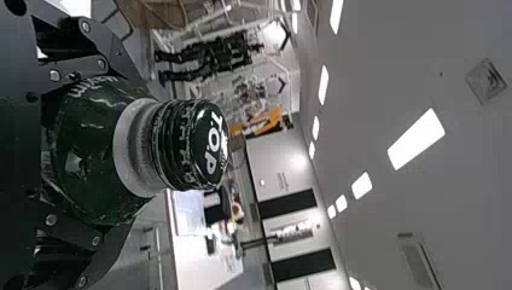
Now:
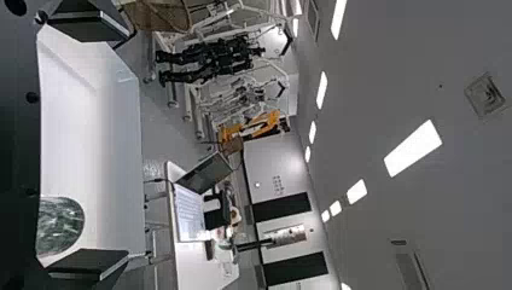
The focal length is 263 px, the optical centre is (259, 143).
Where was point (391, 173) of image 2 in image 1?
[396, 165]
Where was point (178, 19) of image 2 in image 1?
[173, 17]
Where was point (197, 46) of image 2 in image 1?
[195, 45]
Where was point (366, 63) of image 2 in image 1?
[366, 55]
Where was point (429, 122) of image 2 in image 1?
[431, 111]
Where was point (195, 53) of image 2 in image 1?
[193, 52]
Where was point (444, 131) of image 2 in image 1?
[447, 119]
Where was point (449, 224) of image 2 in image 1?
[455, 214]
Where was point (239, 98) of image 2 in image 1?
[240, 95]
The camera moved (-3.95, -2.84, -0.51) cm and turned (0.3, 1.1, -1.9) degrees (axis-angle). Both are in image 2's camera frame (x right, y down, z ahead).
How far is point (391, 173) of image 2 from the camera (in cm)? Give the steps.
Match in image 1: (396, 165)
Lens distortion: small
Without the rotation = (396, 165) rotated by (-0.3, -1.1, 1.9) degrees = (389, 171)
Disparity in x = 389 - 391 = -2 px, too small to triangulate
Depth: about 333.9 cm
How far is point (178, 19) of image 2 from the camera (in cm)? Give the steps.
Match in image 1: (173, 17)
Lens distortion: small
Without the rotation = (173, 17) rotated by (-0.3, -1.1, 1.9) degrees = (172, 15)
Disparity in x = 172 - 178 = -6 px, too small to triangulate
Depth: about 207.4 cm
